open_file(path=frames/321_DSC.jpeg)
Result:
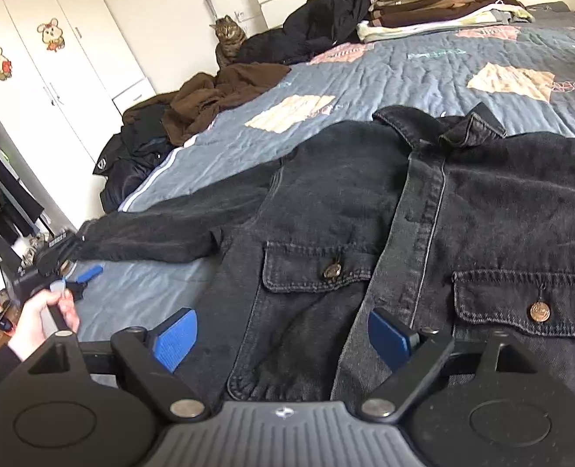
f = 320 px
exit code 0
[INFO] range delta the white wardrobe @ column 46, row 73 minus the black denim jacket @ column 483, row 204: 108 centimeters
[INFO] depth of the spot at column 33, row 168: 139 centimeters
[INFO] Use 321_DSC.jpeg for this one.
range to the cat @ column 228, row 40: 134 centimeters
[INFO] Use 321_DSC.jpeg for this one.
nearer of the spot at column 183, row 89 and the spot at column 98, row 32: the spot at column 183, row 89
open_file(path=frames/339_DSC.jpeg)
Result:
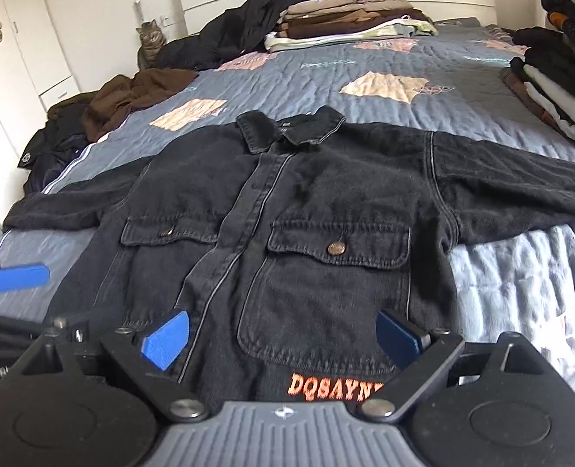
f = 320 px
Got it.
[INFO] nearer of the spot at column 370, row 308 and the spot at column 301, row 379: the spot at column 301, row 379
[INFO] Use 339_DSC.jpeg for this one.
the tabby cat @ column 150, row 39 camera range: 132 centimeters
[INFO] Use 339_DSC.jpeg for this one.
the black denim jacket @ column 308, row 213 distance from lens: 38 centimeters
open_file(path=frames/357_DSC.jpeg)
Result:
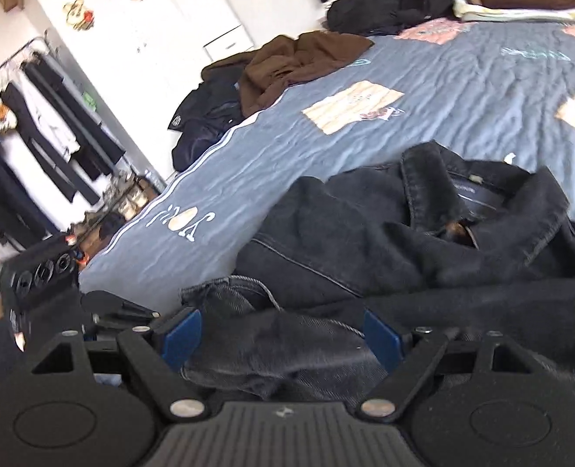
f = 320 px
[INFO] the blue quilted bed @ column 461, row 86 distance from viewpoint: 50 centimeters
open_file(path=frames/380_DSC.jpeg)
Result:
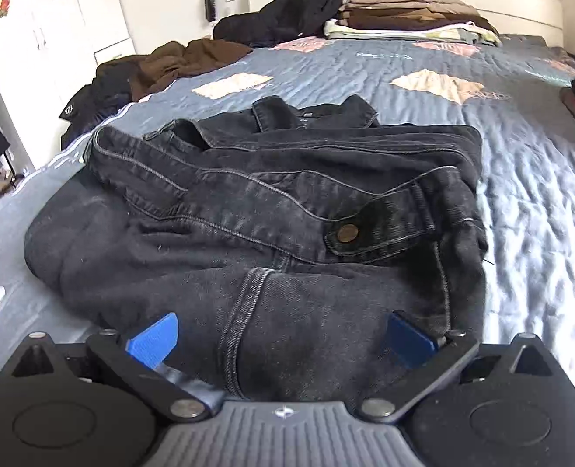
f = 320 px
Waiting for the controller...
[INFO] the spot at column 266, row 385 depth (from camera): 16 centimeters
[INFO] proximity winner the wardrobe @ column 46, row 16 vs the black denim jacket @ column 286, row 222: the black denim jacket
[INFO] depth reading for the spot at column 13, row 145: 141 centimeters
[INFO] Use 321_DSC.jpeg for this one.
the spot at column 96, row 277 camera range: 50 centimeters
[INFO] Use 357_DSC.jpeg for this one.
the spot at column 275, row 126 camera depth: 71 centimeters
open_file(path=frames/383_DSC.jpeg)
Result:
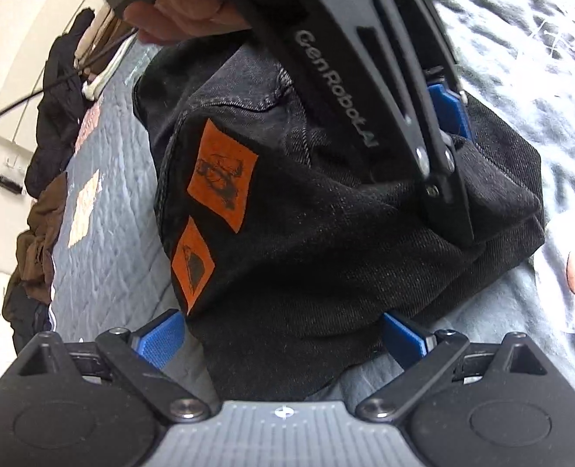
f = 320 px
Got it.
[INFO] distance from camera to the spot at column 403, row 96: 8 centimeters
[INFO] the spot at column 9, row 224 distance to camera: 157 centimeters
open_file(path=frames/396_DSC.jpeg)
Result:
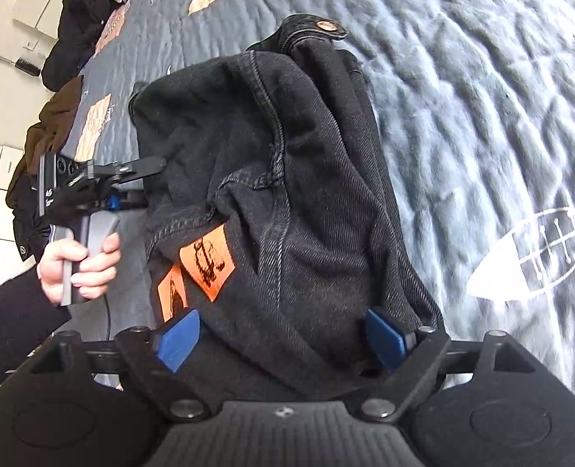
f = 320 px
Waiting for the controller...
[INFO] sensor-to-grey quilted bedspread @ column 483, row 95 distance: 20 centimeters
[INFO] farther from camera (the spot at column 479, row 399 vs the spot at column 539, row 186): the spot at column 539, row 186
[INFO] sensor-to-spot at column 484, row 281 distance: 20 centimeters
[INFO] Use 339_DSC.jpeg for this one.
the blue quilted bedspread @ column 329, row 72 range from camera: 84 centimeters
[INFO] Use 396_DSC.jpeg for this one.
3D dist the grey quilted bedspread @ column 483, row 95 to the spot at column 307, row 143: 15 centimeters
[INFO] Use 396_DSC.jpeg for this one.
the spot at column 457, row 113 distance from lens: 22 centimeters
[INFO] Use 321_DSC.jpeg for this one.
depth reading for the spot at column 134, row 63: 198 centimeters
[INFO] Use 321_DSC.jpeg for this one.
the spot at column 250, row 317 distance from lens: 30 centimeters
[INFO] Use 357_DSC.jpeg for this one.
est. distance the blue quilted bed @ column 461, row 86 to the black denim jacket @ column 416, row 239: 41 centimeters
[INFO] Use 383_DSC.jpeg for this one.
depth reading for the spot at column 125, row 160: 59 centimeters
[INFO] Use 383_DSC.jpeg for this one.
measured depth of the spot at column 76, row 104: 100 centimeters
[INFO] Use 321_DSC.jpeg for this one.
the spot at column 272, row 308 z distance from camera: 30 centimeters
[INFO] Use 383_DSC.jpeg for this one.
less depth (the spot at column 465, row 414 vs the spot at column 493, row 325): the spot at column 465, row 414
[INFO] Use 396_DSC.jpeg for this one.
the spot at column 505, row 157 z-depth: 20 centimeters
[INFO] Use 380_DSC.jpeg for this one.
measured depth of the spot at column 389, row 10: 99 centimeters
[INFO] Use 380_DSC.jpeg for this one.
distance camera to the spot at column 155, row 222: 27 centimeters
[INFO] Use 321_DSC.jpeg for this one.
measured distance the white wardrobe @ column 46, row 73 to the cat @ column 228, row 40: 117 centimeters
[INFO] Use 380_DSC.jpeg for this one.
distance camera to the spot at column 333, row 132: 38 centimeters
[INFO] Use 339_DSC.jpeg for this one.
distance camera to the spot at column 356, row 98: 66 centimeters
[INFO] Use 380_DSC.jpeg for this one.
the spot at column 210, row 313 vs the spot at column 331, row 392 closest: the spot at column 331, row 392
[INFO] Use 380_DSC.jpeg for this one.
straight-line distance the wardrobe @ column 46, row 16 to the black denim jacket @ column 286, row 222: 225 centimeters
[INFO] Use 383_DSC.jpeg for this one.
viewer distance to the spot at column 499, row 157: 14 centimeters
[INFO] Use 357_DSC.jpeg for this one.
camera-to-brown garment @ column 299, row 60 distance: 95 centimeters
